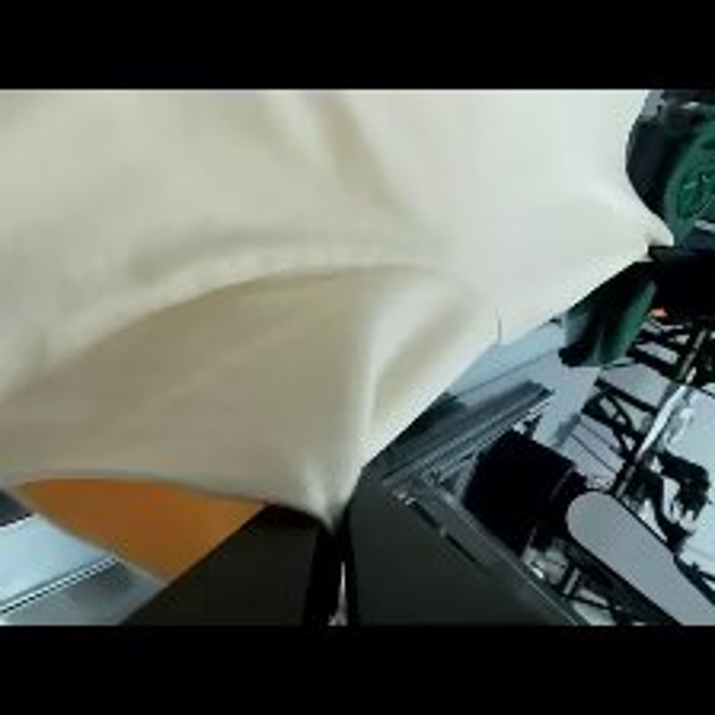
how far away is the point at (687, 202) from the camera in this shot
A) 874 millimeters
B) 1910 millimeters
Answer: A
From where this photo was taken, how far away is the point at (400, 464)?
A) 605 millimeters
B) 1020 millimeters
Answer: A
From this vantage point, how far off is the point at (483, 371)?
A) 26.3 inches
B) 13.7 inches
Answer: A
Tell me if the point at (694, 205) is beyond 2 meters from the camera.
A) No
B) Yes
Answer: A
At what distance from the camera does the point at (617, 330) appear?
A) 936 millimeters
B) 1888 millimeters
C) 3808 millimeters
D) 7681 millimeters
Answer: A
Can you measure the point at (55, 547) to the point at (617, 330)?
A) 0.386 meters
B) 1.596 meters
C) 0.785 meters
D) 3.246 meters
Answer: C
